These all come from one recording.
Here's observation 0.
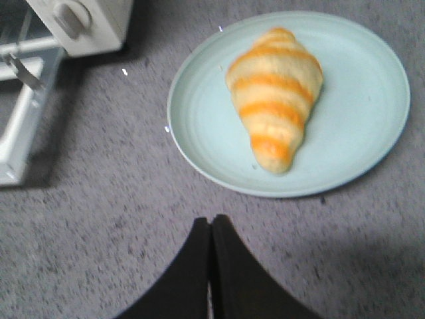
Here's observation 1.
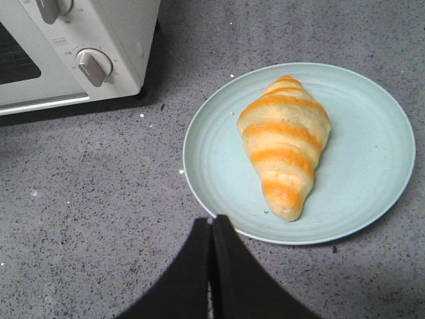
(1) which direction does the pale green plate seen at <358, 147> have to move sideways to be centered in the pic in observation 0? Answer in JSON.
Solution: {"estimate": "left"}
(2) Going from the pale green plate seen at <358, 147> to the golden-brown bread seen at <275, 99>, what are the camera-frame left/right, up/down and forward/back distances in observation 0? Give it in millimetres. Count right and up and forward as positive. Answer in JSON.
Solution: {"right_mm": -67, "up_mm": 38, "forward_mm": -3}
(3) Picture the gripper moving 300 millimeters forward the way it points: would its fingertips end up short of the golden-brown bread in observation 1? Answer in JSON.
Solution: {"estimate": false}
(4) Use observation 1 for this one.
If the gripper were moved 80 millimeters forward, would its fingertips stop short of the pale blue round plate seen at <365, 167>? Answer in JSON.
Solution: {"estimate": true}
